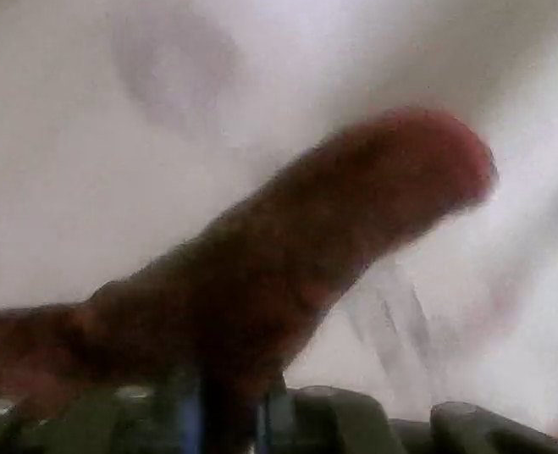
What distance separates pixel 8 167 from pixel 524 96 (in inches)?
13.29

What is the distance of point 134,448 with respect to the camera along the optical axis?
0.301 feet

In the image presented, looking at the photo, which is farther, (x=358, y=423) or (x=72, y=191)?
(x=72, y=191)

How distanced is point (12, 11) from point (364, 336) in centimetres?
28.2

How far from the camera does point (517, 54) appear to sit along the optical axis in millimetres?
381

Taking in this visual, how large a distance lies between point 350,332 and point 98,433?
278mm

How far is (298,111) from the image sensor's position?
0.40 meters

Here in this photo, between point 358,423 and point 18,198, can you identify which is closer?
point 358,423

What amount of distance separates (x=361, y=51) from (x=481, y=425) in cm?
33.8

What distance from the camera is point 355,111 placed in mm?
393

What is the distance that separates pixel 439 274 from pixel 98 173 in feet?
0.73

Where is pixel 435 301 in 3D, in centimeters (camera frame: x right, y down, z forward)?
(9.6, 4.5, 37.2)

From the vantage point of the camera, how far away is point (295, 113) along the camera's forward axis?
1.301 feet

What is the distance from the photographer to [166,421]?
0.319 ft

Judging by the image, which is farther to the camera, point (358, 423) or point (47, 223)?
point (47, 223)

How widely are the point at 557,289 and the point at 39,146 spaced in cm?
41.4

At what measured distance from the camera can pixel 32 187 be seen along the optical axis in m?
0.39

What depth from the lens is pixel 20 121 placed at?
14.76 inches

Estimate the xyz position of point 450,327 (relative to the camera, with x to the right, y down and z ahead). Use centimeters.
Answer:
(11.0, 6.5, 39.0)

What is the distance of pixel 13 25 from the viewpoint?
34.1cm

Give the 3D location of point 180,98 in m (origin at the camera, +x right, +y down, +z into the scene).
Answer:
(-0.063, -0.083, 0.395)
